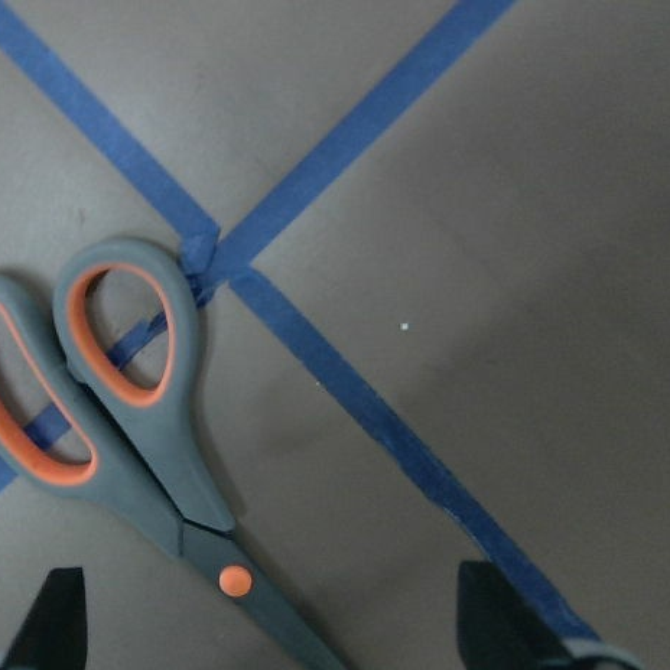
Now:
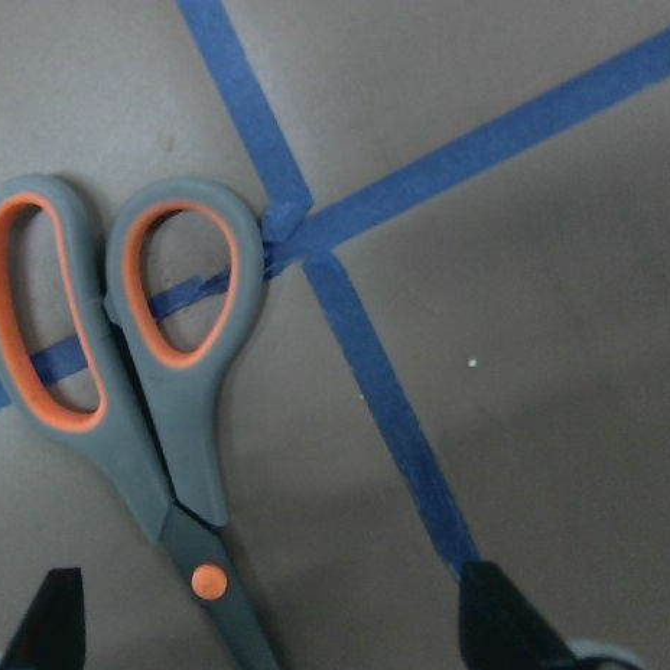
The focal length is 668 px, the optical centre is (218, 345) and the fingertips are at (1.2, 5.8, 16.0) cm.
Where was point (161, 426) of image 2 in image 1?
[149, 458]
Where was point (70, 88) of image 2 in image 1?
out of view
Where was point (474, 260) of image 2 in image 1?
[377, 236]
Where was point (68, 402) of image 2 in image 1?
[67, 458]
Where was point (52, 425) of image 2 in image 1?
[58, 483]
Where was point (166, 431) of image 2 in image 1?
[155, 460]
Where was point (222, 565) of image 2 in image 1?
[242, 564]
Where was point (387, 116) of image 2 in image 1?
[260, 134]
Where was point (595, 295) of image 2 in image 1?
[496, 235]
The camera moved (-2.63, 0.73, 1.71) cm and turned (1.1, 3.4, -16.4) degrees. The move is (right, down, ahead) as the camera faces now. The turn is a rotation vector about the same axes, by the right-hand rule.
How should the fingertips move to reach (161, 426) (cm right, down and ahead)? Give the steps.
Same point in image 1: (149, 458)
Lens distortion: small
Without the rotation = (149, 458) rotated by (-1.1, -3.4, 16.4) degrees = (77, 442)
Parallax in x = 77 − 161 = -84 px
Pixels from centre = 77 − 218 = -141 px
Depth = (focal length × move right − pixels from centre × move ahead) ÷ parallax = (668 × (-2.63) − (-141) × 1.71) ÷ (-84) = (-1756.84 − (-241.11)) ÷ (-84) = -1515.73 ÷ (-84) = 18.0 cm
Right of the camera = (x − centre x) × depth ÷ focal length = (161 − 218) × 18.0 ÷ 668 = -1.5 cm
Down from the camera = (y − centre y) × depth ÷ focal length = (426 − 345) × 18.0 ÷ 668 = 2.2 cm
From the fingertips = (right, down, depth) − fingertips = (-1.5, 2.2, 18.0) − (1.2, 5.8, 16.0) = (-2.7, -3.6, 2.0) cm
Would closing now pinch that exact spot? no
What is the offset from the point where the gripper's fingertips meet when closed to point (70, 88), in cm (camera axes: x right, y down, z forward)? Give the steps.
Same point in image 1: out of view, so can't triangulate
Estimated depth ≈ 17.4 cm
Right of the camera = (x − centre x) × depth ÷ focal length = (70 − 218) × 17.4 ÷ 668 = -3.9 cm
Down from the camera = (y − centre y) × depth ÷ focal length = (88 − 345) × 17.4 ÷ 668 = -6.7 cm
From the fingertips = (right, down, depth) − fingertips = (-3.9, -6.7, 17.4) − (1.2, 5.8, 16.0) = (-5.1, -12.5, 1.4) cm
Would closing now pinch that exact spot? no
